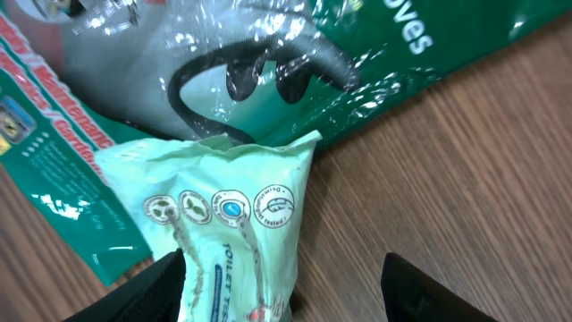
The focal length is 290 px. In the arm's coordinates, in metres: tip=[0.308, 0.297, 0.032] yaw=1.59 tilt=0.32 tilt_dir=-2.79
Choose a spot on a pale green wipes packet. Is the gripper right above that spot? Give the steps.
Pale green wipes packet: pixel (209, 193)
Spot straight below the gripper: (285, 254)
Offset right in the image ≈ -0.028 m
Offset up in the image ≈ 0.022 m
Image right, in the arm's axes = (cos(yaw), sin(yaw)) = (cos(1.59), sin(1.59)) = (-0.019, 1.000)
Image up, in the arm's axes = (-sin(yaw), cos(yaw)) = (-1.000, -0.019)
Move = offset right × image right + offset up × image up = -0.028 × (-0.019, 1.000) + 0.022 × (-1.000, -0.019) = (-0.021, -0.028) m
New position = tip + move = (0.308, 0.297) + (-0.021, -0.028) = (0.287, 0.269) m
Length of the move = √((-0.021)² + (-0.028)²) = 0.035 m
Lined up (within 0.02 m)? 0.035 ≥ 0.02, so no
